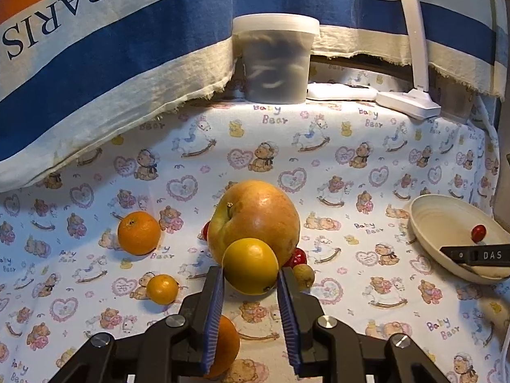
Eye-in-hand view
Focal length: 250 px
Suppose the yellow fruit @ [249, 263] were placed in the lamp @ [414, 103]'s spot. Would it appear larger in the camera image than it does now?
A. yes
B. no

B

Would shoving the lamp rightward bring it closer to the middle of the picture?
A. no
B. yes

A

